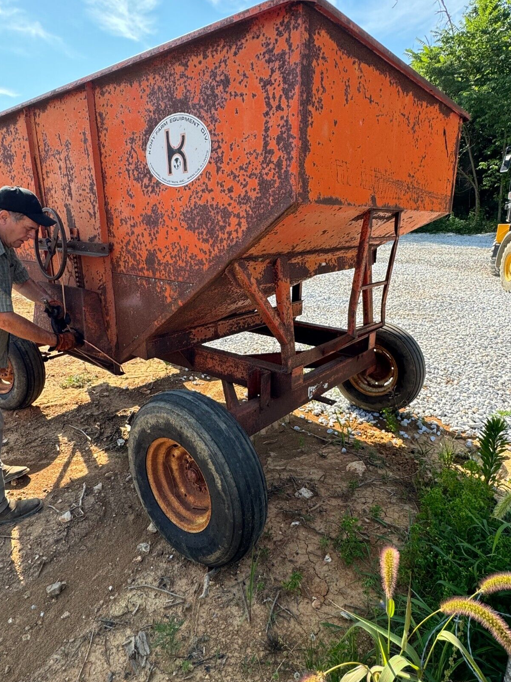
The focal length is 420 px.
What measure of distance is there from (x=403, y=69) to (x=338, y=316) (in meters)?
5.23

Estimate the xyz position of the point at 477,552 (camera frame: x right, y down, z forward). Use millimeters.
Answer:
(1055, 1004, 2003)

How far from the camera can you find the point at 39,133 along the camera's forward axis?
10.1ft

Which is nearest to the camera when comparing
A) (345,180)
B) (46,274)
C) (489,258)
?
(345,180)

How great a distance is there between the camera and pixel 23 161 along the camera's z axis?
3278mm

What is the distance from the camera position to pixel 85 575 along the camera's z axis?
2.34 metres

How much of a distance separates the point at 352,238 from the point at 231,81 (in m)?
1.46

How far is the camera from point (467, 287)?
950cm

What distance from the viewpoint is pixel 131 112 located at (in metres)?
2.45

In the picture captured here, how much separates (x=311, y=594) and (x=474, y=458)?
1.91 meters

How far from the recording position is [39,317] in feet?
11.6

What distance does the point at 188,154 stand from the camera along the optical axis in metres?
2.24

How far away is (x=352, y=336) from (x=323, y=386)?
15.5 inches

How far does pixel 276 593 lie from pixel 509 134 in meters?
23.0

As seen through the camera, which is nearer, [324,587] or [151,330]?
[324,587]

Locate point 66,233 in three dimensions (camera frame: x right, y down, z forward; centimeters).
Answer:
(-139, -79, 311)

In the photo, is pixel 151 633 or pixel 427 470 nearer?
pixel 151 633

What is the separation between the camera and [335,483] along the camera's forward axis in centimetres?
303

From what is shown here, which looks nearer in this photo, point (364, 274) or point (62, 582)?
point (62, 582)

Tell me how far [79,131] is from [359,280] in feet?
6.86

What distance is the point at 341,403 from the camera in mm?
4277

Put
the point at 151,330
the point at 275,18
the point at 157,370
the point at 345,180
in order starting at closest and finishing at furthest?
the point at 275,18 → the point at 345,180 → the point at 151,330 → the point at 157,370

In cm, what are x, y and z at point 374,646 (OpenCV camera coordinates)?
(52, 133, 183)
